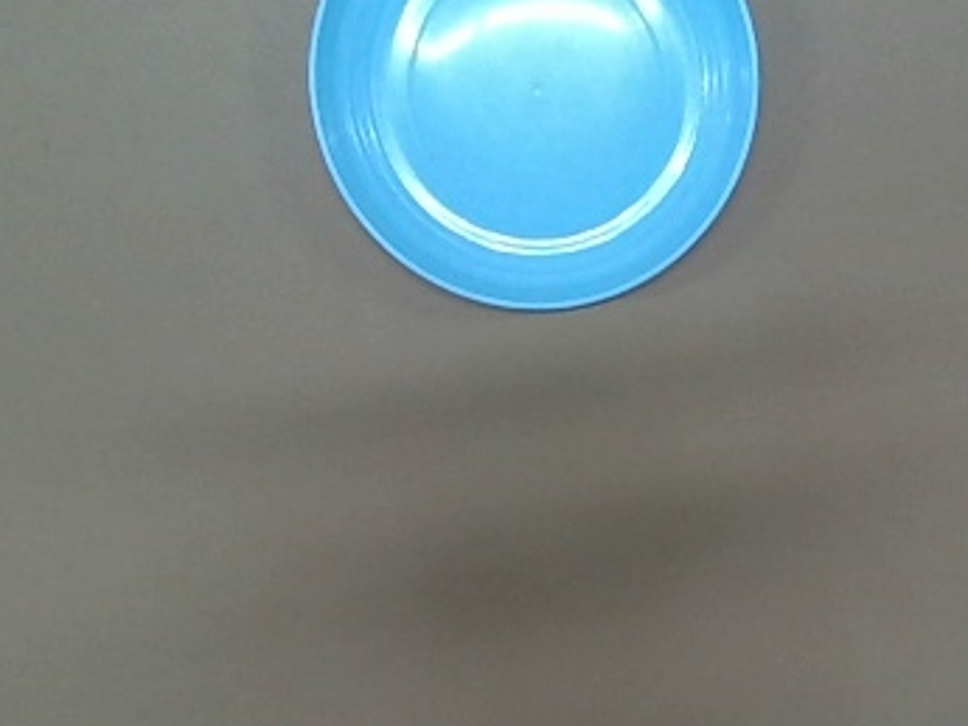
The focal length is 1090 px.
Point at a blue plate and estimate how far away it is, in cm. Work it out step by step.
Position in the image: (534, 51)
Endpoints: (310, 77), (756, 77)
Span in the image = 756 − 310 = 446 px
True span ≈ 19.7 cm
Depth = focal length × true span ÷ span in the image = 1090 × 19.7 ÷ 446 = 48.1 cm
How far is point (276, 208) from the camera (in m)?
0.507
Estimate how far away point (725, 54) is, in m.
0.488
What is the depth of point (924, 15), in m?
0.501
